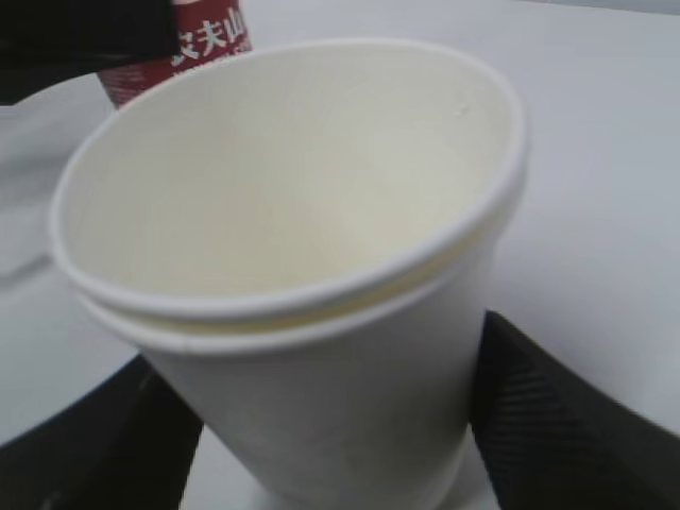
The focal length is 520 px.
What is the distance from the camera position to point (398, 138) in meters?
0.111

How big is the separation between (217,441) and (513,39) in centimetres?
31.2

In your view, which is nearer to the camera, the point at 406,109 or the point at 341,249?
the point at 406,109

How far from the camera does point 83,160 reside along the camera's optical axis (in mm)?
87

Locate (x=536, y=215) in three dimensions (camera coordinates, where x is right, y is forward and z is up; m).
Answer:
(0.076, 0.205, 0.008)

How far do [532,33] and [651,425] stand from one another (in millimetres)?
329

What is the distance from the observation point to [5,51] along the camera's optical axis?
0.559 ft

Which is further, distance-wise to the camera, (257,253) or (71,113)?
(71,113)

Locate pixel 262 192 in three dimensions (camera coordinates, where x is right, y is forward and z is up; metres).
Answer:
(-0.019, 0.123, 0.010)

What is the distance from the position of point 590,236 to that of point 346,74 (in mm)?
124

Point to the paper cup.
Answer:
[309,288]

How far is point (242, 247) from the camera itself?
0.410 ft

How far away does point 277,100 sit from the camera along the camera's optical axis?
0.373ft

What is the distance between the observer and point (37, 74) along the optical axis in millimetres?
180

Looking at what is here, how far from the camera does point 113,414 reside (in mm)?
79

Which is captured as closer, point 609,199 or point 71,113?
point 609,199

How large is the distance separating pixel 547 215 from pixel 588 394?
131 millimetres

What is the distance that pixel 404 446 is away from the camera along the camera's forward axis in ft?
0.306
